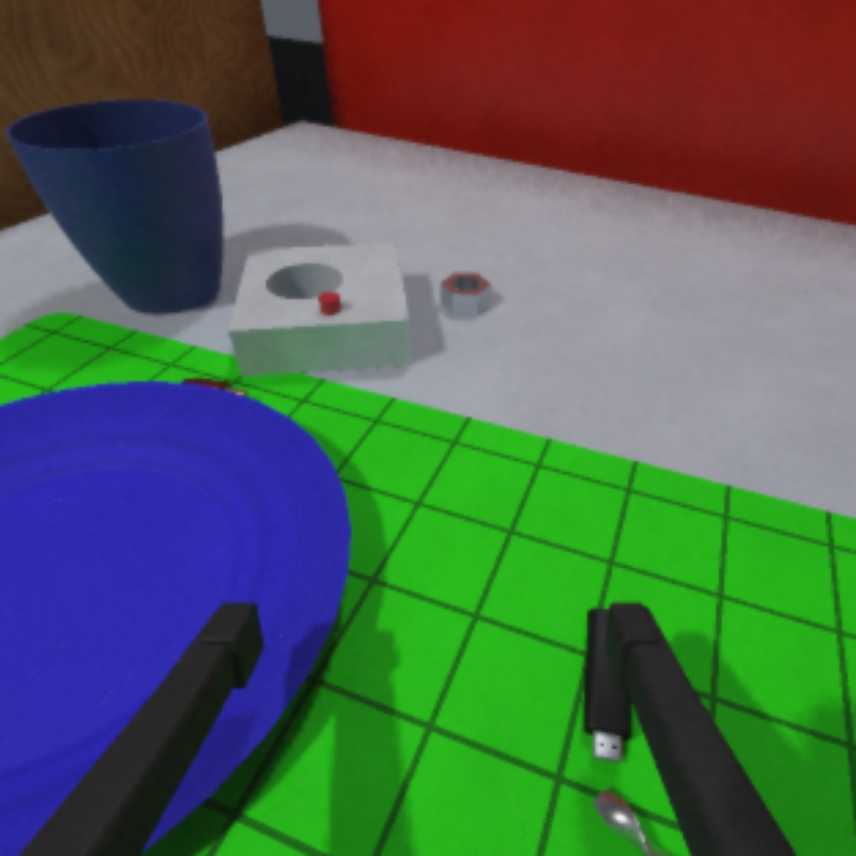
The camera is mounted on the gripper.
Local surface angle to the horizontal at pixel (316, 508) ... 13°
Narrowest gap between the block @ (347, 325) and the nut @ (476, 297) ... 2.2 centimeters
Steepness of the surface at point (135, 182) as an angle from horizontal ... 87°
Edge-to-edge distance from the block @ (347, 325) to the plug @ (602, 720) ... 16.2 centimeters
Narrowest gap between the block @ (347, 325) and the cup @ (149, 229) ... 1.5 centimeters
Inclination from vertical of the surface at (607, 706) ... 89°
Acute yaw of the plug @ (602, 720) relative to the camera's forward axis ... 15°
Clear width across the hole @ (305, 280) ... 4.0 centimeters
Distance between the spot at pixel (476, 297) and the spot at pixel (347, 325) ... 8.5 centimeters
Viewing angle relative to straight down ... 49°
